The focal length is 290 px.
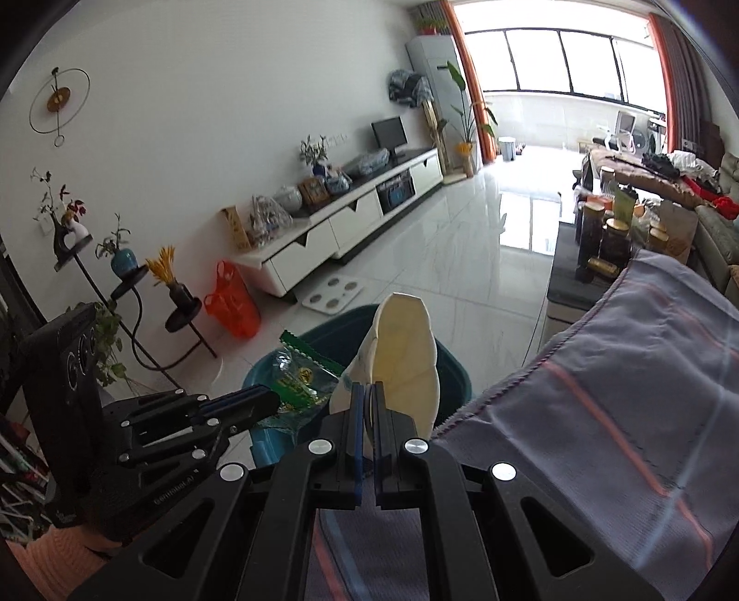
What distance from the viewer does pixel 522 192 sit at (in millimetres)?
2072

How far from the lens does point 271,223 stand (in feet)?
4.93

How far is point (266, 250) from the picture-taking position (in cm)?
142.5

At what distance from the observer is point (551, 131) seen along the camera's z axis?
2.75 meters

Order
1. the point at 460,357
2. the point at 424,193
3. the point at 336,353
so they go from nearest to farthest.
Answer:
the point at 336,353
the point at 460,357
the point at 424,193

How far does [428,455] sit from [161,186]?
165.4 centimetres

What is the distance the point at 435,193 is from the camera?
241.1 cm

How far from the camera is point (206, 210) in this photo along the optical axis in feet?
4.35

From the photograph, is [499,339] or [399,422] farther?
[499,339]

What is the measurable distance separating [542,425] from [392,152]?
2.56 meters

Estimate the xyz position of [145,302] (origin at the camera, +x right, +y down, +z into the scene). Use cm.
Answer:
(-113.6, -8.6, 114.3)

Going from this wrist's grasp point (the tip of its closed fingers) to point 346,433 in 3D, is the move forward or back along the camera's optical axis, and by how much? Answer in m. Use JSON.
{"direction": "back", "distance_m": 0.040}

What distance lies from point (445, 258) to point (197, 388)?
1.56m

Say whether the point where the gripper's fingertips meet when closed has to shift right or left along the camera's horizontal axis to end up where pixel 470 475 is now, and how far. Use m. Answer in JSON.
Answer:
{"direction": "right", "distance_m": 0.031}

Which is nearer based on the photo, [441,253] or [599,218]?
[599,218]

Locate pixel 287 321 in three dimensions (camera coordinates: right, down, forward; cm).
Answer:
(-41.7, 1.5, 149.2)

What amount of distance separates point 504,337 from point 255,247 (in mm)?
1346

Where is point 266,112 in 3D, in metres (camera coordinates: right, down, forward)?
(-0.629, -1.311, 1.376)

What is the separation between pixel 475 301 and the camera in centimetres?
125.9

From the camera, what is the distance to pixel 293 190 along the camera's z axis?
1601 millimetres

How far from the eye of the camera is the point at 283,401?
18.7 centimetres

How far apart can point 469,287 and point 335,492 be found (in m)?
1.39

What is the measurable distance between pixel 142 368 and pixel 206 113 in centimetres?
148.0

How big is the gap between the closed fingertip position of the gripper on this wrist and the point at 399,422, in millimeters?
38

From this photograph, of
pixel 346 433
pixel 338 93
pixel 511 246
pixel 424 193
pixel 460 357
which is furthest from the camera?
pixel 424 193

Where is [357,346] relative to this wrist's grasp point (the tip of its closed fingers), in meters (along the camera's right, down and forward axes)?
(-0.011, -0.002, 0.224)

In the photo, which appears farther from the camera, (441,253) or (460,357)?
(441,253)
